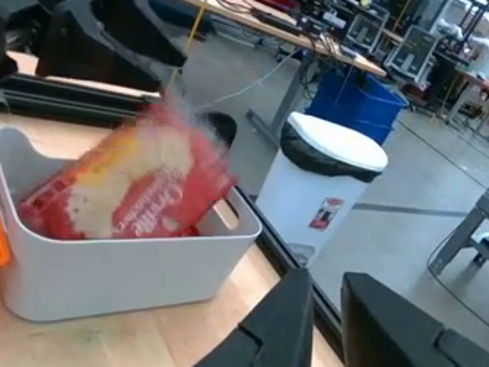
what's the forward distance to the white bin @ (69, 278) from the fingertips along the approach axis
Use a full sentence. The white bin @ (69, 278) lies ahead of the gripper tips, along the gripper axis, by 6.8 inches.
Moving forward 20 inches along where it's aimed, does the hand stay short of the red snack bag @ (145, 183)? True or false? false
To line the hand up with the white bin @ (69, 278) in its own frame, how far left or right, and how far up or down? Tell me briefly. Go 5.8 inches to the left and 3.8 inches down.
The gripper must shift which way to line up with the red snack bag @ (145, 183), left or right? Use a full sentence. To reach the red snack bag @ (145, 183), the hand has to go left.
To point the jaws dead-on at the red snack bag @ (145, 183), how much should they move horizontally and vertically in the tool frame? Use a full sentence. The gripper should go 4.7 inches to the left and 2.4 inches down.
